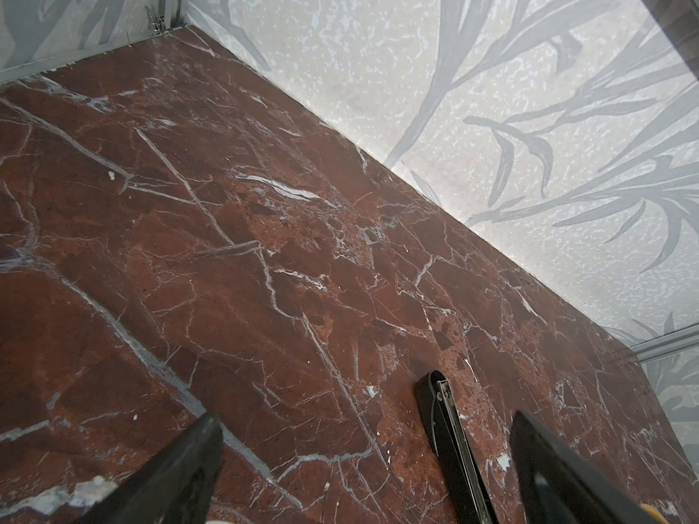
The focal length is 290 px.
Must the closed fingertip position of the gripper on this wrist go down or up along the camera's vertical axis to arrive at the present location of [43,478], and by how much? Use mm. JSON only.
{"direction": "down", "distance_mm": 50}

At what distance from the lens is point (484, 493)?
0.803ft

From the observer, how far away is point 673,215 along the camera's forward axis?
19.97 inches

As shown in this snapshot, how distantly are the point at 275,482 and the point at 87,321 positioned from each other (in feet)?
0.510

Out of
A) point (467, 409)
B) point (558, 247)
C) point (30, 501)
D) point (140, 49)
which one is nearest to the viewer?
point (30, 501)

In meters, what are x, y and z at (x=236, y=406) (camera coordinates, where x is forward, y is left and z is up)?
(0.212, 0.079, -0.095)

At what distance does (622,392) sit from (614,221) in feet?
1.024

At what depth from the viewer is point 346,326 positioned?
29.4 cm

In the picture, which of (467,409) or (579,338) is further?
(579,338)

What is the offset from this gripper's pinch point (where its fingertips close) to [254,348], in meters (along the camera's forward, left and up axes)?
(0.145, 0.079, -0.014)

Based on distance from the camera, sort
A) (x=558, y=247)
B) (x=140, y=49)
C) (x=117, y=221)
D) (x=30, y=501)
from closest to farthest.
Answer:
(x=30, y=501)
(x=117, y=221)
(x=140, y=49)
(x=558, y=247)

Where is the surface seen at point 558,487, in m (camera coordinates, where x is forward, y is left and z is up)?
(0.069, -0.051, -0.051)

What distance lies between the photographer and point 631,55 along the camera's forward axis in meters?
0.380

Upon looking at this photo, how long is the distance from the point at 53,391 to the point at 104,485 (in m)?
0.056

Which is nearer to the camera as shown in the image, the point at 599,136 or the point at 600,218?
the point at 599,136

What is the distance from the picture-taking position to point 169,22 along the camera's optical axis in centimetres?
43.8

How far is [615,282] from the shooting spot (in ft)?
2.048

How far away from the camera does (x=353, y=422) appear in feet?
0.813

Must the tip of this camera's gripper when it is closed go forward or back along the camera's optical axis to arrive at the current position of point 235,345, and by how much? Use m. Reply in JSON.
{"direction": "forward", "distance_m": 0.138}

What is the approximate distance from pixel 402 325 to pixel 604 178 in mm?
464

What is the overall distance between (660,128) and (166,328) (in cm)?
68.7

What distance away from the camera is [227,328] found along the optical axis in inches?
9.30

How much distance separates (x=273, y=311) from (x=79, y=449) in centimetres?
13.5

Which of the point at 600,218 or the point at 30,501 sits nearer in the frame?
the point at 30,501

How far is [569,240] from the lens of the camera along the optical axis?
580 millimetres

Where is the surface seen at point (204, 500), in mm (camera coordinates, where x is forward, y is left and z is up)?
(87, 41, -64)

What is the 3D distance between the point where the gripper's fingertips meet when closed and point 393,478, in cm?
18.9
